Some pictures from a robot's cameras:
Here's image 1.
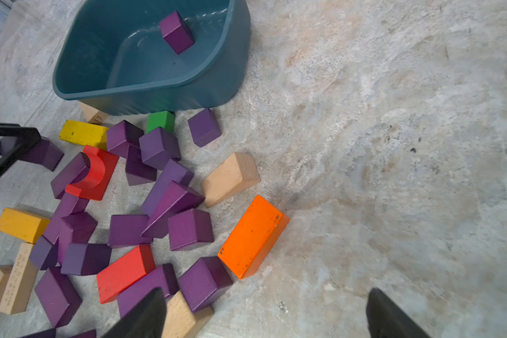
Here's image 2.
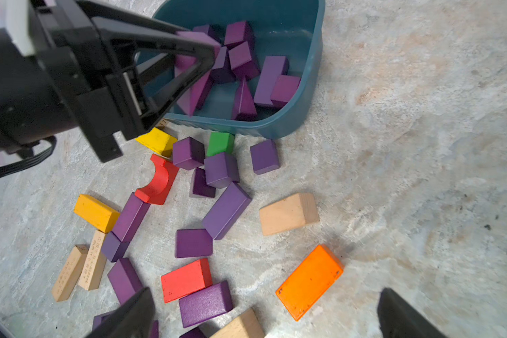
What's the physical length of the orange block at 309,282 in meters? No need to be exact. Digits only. 0.07
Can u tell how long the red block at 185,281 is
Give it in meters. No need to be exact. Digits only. 0.06
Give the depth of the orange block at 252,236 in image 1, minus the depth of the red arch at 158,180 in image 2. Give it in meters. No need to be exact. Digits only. -0.12
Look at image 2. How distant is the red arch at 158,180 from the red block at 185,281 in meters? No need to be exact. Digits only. 0.14
